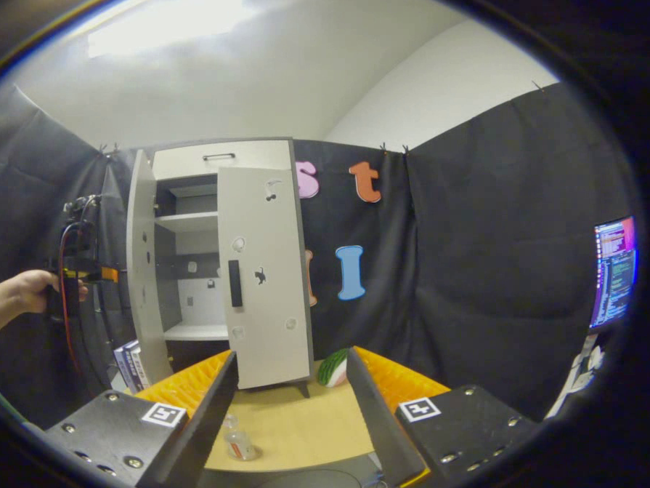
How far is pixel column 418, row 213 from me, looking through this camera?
~1.37 metres
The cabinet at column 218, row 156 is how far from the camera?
~0.71 metres
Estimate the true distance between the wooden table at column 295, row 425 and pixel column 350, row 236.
~1.02 metres
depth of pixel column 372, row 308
~1.26 metres
